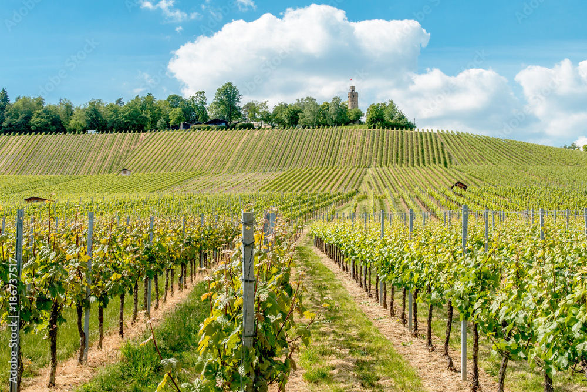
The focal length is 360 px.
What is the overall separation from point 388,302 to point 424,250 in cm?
438

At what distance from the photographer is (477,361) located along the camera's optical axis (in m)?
5.38

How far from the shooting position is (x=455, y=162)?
5869cm

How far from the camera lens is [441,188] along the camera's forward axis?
4188 cm

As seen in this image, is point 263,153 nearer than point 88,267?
No

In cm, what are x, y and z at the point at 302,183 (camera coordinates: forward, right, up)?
(5112, 129, 183)

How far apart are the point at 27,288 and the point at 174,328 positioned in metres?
2.74

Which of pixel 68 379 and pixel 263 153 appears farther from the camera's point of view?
pixel 263 153

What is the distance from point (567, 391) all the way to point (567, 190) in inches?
1742

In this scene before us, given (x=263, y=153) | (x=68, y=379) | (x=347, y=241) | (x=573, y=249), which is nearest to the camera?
(x=68, y=379)

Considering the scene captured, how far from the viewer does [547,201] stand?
34.8 m

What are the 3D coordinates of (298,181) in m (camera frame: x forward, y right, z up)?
(51.94, 0.72, 2.12)

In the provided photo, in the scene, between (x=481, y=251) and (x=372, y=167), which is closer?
(x=481, y=251)

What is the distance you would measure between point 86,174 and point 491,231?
6641cm

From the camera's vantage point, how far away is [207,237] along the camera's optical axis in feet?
41.0

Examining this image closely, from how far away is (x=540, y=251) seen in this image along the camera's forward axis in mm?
4672

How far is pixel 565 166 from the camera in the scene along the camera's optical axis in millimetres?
59438

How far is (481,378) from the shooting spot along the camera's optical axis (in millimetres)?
5328

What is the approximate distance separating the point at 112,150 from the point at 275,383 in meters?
73.8

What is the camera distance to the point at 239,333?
9.73 feet

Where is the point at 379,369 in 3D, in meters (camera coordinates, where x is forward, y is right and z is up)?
(5.42, 1.30, -2.62)

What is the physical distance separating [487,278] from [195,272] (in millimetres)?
11809

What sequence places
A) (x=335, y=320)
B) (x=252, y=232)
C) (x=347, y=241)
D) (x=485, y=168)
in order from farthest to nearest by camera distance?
(x=485, y=168), (x=347, y=241), (x=335, y=320), (x=252, y=232)
